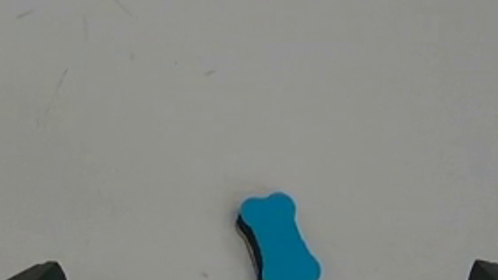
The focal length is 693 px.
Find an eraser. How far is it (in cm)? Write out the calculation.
Location: (279, 245)
Edge pixels: (252, 254), (302, 236)
Size in the image = sqrt((302 - 252)**2 + (254 - 236)**2) = 53 px
Physical size ~ 3.6 cm
Distance = focal length * physical size / size in the image = 693 * 3.6 / 53 = 47.1 cm
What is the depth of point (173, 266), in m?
0.457
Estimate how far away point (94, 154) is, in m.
0.493
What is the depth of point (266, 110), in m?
0.541
